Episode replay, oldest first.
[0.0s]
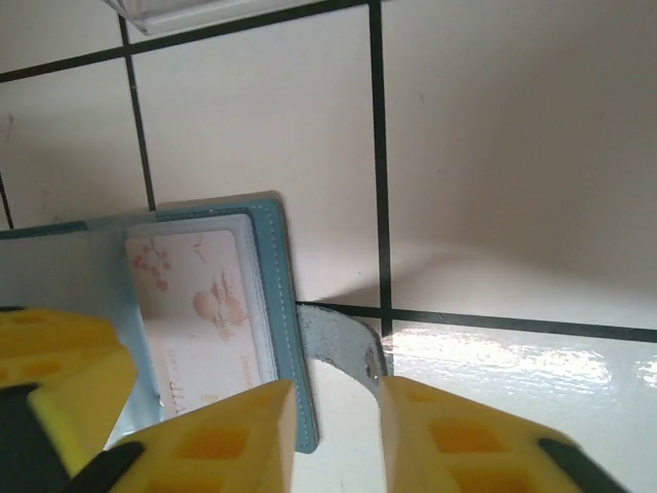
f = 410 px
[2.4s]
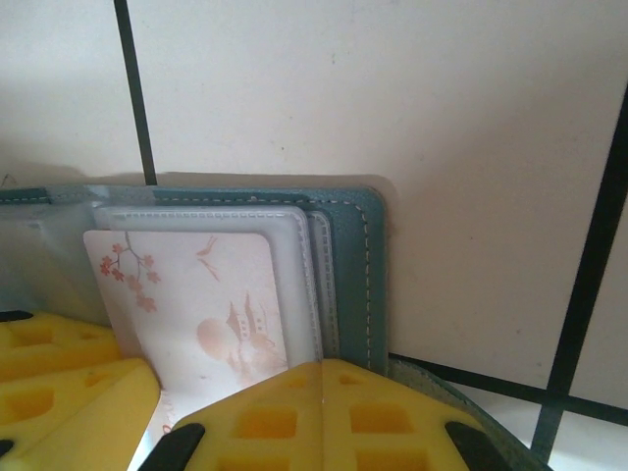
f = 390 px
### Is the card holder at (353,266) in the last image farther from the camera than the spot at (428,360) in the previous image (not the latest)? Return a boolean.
False

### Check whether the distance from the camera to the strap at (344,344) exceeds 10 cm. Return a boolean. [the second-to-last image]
True

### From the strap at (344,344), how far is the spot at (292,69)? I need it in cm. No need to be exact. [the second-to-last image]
10 cm.

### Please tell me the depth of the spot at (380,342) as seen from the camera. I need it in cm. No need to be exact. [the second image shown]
9 cm.

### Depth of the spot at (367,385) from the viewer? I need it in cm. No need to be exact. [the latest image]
8 cm.

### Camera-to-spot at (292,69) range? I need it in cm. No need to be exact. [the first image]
13 cm.

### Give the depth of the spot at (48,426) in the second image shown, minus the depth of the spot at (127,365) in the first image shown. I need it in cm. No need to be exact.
-6 cm.

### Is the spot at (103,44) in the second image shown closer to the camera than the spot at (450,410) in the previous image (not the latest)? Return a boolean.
False

